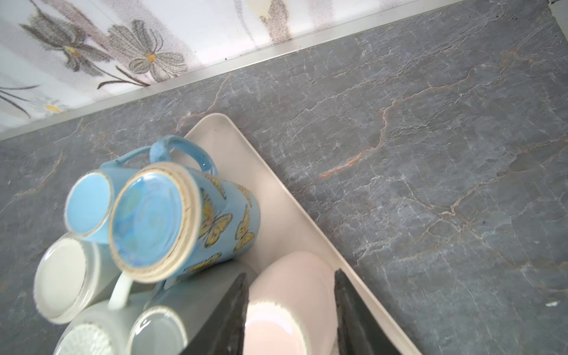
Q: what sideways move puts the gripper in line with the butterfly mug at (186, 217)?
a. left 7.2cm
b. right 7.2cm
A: a
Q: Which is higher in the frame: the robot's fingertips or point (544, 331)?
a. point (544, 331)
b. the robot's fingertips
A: b
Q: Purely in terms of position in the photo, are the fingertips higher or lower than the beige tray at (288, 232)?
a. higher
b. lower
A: b
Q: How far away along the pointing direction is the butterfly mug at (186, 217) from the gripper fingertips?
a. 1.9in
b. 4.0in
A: a
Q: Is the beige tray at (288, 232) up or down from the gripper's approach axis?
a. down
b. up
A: a
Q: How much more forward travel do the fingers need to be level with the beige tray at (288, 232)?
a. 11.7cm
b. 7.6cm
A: a
